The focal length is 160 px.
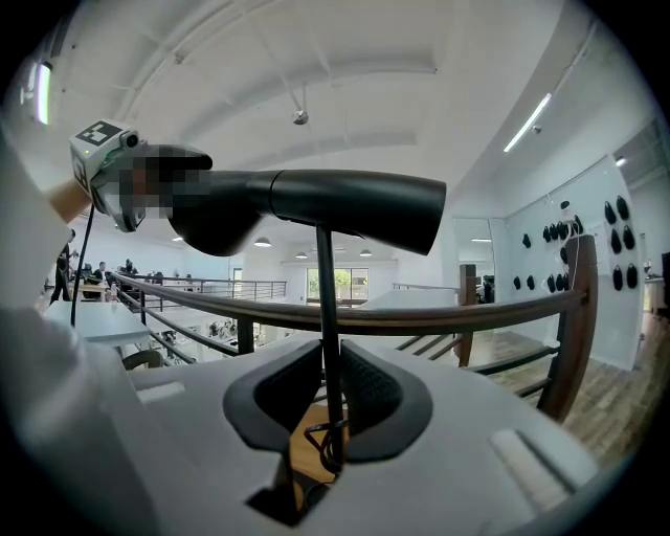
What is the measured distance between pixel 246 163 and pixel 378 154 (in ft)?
10.769

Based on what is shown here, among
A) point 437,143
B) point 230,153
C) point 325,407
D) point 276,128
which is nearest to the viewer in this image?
point 325,407

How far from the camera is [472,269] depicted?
1.635 metres

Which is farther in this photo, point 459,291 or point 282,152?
point 282,152

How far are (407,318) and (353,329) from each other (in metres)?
0.168

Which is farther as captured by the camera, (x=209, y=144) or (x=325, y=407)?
(x=209, y=144)

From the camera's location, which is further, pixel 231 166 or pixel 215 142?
pixel 231 166

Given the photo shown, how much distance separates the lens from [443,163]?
174.3 centimetres

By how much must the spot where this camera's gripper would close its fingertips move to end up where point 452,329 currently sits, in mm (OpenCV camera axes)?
(375, 147, 288)

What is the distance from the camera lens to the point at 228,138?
249.8cm

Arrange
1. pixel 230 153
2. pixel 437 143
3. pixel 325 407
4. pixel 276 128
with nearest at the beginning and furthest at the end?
pixel 325 407 < pixel 437 143 < pixel 276 128 < pixel 230 153

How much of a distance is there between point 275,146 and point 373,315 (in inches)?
157.91

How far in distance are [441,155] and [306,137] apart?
8.537 ft

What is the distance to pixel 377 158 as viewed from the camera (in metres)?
3.286

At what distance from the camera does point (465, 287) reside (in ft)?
5.447

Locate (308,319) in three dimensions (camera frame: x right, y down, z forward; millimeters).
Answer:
(-79, 189, 513)

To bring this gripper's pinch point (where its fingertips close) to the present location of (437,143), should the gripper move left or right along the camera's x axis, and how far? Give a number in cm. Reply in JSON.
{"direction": "right", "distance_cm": 158.2}

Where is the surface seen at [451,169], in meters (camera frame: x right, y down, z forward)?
(1.525, -1.207, 1.559)

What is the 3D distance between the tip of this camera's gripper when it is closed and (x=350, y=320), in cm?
39.1

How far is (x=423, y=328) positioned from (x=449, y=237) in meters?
3.274

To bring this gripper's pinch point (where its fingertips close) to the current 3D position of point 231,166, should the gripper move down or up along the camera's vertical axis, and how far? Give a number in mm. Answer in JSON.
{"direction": "up", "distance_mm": 2631}

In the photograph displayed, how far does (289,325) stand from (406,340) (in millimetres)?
1833

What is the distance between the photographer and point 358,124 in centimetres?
243.0

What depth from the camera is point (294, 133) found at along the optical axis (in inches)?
105.43

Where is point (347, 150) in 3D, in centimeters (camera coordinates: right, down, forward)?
(33.7, -252.4, 308.3)

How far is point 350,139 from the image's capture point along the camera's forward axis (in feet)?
9.308

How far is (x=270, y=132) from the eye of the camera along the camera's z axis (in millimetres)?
2574
